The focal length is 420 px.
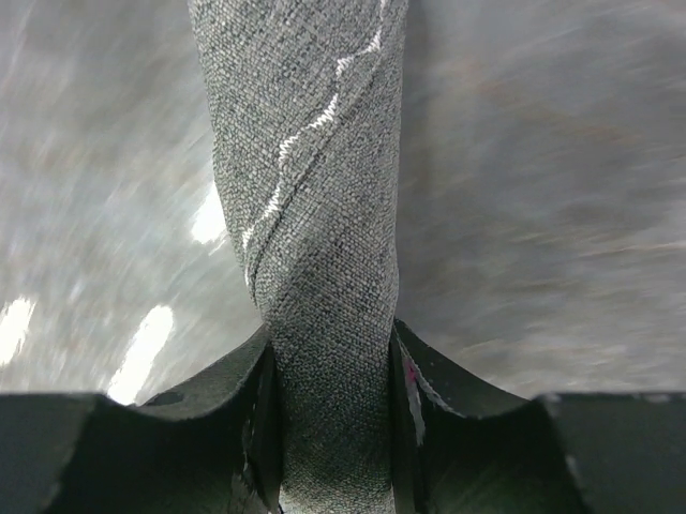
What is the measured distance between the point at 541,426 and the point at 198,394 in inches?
2.32

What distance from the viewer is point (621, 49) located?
112mm

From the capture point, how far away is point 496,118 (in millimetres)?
123

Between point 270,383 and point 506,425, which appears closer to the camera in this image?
point 506,425

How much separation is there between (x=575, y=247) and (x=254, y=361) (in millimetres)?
104

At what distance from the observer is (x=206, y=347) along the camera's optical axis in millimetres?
170

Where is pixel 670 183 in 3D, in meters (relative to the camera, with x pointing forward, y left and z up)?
(0.121, -0.096, 0.022)

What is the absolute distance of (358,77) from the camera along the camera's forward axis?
9.6 cm

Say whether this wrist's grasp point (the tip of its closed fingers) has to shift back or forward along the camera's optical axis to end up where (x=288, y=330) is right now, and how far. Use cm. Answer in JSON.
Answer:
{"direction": "back", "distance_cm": 4.2}

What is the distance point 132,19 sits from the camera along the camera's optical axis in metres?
0.131

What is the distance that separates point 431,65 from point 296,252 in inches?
2.72

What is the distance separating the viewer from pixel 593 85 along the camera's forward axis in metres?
0.116

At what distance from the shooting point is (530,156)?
0.410ft

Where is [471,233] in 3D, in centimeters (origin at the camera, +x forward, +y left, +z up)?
(13.6, -4.2, 0.8)

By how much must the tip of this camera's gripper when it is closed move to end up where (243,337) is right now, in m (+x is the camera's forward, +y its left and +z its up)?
(0.016, 0.036, -0.011)

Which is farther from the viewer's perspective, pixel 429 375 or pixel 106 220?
pixel 106 220

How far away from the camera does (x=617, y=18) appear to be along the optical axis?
110 mm

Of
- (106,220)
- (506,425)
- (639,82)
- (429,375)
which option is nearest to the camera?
(506,425)

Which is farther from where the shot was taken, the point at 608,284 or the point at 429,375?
the point at 608,284

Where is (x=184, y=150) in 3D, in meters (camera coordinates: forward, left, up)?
(0.143, 0.053, 0.037)

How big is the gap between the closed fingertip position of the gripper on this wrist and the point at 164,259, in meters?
0.069

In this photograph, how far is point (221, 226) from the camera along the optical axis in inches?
5.90

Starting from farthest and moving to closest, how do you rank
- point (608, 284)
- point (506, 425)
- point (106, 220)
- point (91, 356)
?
point (91, 356) > point (106, 220) > point (608, 284) > point (506, 425)

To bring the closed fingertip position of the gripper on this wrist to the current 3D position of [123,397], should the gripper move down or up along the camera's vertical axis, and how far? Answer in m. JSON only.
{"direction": "down", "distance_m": 0.042}

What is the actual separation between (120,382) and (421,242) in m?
0.146

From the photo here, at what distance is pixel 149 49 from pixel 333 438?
13.1 centimetres

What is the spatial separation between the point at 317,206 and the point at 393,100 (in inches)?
1.35
